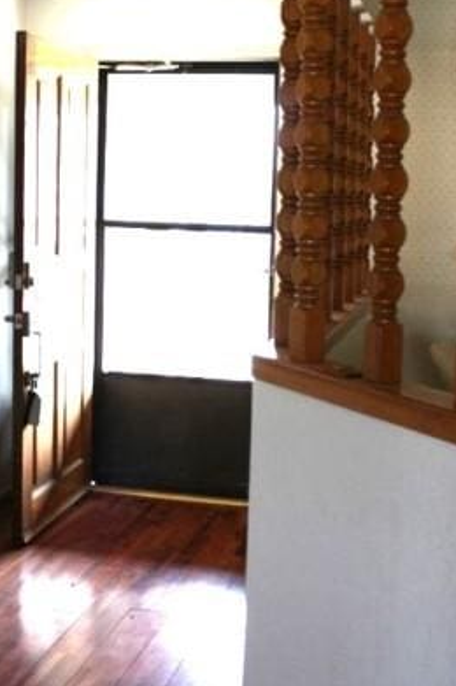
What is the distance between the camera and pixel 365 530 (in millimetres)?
2225

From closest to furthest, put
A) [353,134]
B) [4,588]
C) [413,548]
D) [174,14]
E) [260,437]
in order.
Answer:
[413,548]
[260,437]
[353,134]
[4,588]
[174,14]

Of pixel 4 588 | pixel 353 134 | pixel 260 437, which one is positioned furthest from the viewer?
pixel 4 588

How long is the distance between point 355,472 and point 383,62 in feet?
2.78

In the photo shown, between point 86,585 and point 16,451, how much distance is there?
618 mm

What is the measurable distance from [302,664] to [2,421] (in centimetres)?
281

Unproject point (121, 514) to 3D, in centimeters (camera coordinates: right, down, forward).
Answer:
(-48, 78, 484)

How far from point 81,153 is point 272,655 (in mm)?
2848

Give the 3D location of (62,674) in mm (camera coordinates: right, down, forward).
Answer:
(-506, 1008, 3252)

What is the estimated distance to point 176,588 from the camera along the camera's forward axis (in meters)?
3.99

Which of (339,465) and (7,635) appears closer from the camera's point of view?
(339,465)

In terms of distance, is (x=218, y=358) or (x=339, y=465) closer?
(x=339, y=465)

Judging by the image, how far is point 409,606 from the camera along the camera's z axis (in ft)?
6.93

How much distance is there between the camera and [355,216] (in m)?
3.24

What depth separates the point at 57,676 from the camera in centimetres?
324

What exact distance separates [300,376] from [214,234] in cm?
269

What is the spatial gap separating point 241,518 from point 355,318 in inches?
69.8

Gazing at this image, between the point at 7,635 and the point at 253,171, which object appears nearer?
the point at 7,635

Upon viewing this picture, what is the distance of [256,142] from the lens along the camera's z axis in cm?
491

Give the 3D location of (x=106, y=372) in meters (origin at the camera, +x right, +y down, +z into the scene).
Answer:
(-0.60, 0.15, 5.19)

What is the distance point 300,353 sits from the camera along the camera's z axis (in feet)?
8.17

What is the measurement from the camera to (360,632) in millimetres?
2259

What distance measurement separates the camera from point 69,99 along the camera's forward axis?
180 inches
